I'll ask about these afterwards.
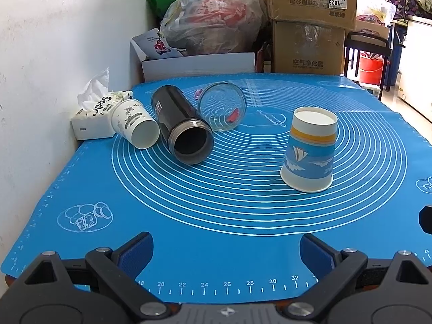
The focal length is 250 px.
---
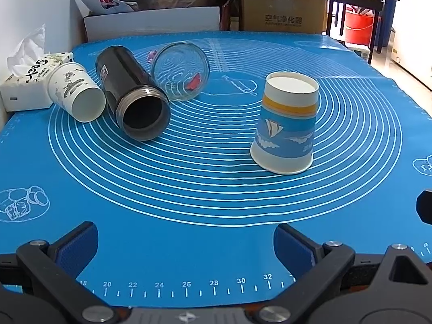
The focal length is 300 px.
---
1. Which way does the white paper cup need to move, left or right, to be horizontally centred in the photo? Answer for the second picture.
left
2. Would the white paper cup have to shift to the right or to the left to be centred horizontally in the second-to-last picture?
left
